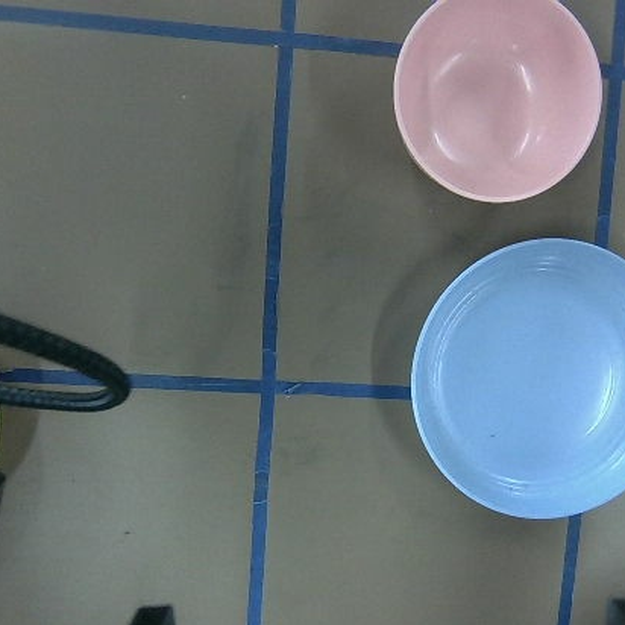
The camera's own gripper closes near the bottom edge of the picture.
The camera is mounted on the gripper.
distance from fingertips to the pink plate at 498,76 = 43.4 cm
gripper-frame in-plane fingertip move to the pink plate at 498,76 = 10.2 cm right, 22.0 cm up
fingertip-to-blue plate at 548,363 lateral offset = 14.5 cm right
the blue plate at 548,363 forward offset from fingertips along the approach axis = 36.6 cm
